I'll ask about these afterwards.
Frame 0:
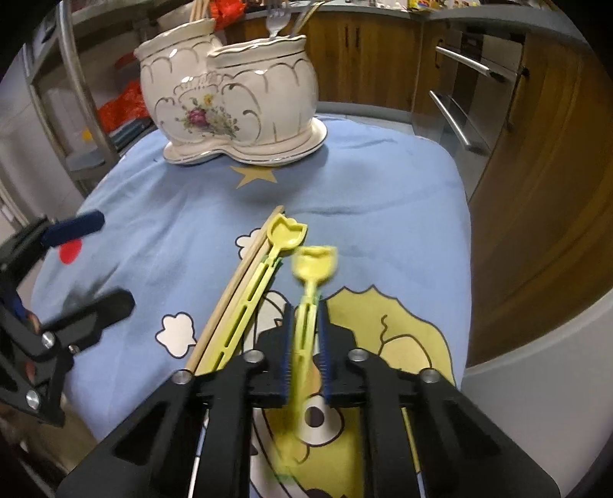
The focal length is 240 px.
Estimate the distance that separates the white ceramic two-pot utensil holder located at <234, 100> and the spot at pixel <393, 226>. 0.148 meters
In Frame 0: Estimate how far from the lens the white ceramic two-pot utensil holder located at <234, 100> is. 0.139 meters
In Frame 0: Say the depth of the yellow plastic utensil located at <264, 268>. 0.142 meters
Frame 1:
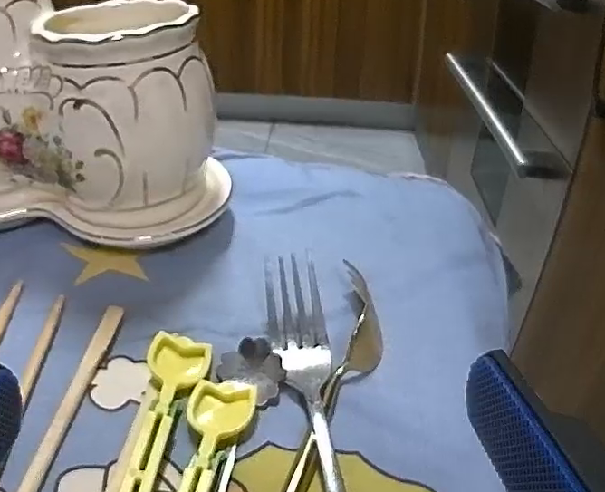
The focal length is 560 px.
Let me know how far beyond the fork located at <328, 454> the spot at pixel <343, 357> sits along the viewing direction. 0.043 meters
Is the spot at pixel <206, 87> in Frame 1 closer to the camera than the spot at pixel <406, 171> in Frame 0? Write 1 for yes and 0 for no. 0
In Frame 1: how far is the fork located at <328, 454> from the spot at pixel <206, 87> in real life 0.172 meters
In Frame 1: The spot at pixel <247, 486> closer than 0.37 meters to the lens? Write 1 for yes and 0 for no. 1
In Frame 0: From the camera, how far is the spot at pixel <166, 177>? 0.217 meters
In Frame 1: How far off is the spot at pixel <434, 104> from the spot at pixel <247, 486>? 1.318 meters
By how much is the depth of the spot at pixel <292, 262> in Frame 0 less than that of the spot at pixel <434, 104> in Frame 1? 1.219 meters
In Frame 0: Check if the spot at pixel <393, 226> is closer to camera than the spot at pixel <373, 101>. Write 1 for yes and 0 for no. 1
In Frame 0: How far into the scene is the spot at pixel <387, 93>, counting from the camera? 1.163 meters
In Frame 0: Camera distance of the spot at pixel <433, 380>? 0.062 meters
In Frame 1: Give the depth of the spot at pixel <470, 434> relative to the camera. 0.197 meters
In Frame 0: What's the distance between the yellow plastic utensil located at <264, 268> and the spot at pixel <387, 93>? 1.530 meters
